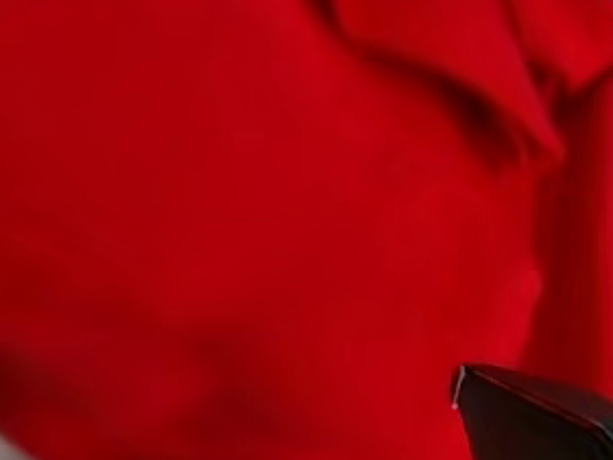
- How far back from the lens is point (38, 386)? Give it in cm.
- 9.9 centimeters.
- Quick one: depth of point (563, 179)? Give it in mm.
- 245 millimeters.
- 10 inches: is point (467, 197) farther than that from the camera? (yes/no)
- No.
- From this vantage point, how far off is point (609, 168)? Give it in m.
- 0.250 meters.
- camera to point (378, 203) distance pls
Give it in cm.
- 17.3 centimeters.
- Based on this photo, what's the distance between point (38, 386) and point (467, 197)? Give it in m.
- 0.124 meters.
